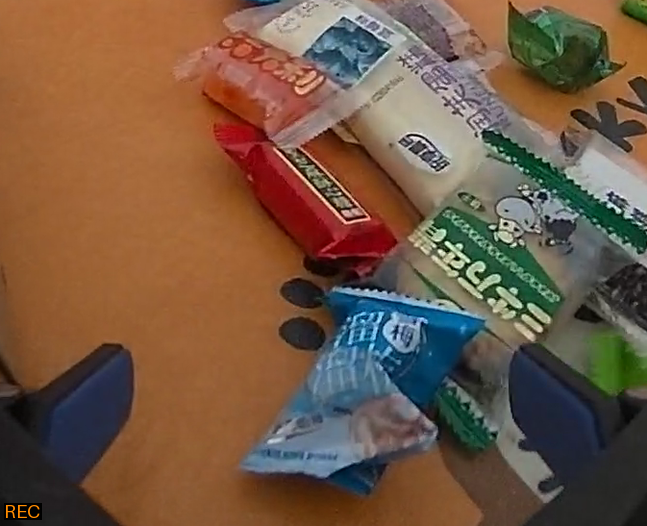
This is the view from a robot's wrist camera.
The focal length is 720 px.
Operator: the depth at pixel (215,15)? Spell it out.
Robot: Thirty-one centimetres
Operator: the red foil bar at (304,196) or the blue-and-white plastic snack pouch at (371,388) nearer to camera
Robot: The blue-and-white plastic snack pouch
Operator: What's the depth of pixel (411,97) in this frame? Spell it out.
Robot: Twenty-four centimetres
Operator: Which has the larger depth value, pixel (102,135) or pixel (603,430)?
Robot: Pixel (102,135)
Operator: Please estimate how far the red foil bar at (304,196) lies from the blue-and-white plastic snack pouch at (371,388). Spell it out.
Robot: Eight centimetres
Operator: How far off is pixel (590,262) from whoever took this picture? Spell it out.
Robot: Twenty centimetres
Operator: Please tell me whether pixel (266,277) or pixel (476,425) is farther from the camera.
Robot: Pixel (266,277)
